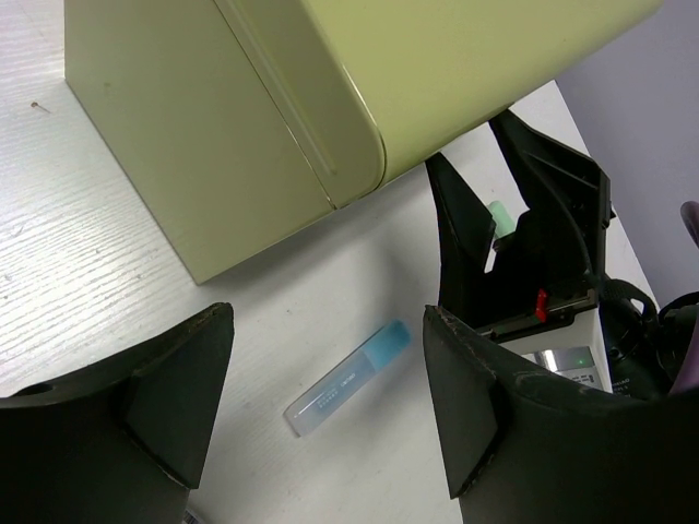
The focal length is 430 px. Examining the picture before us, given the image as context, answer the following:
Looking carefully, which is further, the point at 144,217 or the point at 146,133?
the point at 144,217

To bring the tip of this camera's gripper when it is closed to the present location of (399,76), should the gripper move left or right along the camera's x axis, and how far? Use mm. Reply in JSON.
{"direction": "right", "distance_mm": 21}

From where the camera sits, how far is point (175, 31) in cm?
14.8

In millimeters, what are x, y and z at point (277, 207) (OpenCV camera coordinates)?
(-24, -22, 161)

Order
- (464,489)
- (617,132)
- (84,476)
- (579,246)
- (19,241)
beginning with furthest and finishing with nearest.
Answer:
(617,132)
(19,241)
(579,246)
(464,489)
(84,476)

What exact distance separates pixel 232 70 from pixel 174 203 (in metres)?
0.118

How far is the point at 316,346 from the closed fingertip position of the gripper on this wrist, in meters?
0.178

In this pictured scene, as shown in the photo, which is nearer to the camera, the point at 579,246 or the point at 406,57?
the point at 406,57

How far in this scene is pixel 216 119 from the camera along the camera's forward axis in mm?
159

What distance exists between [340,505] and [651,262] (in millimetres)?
602

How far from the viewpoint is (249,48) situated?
0.125 metres

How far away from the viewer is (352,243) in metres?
0.356

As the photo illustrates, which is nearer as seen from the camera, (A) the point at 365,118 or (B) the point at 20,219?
(A) the point at 365,118

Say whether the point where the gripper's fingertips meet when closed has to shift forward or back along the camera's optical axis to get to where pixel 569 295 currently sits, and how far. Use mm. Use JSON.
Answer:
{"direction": "forward", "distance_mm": 61}

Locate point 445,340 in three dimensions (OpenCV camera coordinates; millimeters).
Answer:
(28, 20, 117)

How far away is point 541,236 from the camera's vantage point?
22.4cm

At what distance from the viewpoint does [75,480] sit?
65 millimetres

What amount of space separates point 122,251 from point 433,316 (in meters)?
0.209

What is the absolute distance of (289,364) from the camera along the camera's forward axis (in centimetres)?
30.8

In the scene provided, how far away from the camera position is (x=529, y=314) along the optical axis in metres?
0.221

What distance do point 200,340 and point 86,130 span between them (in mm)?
216

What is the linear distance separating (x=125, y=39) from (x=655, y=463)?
215 mm

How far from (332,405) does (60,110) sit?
259 mm

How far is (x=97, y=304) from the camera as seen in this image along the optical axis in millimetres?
250

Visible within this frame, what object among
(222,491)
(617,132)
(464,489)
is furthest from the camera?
(617,132)

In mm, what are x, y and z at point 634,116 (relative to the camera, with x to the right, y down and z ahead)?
(396, -203, 573)

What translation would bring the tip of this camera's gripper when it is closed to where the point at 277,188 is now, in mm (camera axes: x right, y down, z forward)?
(-17, -45, 4)
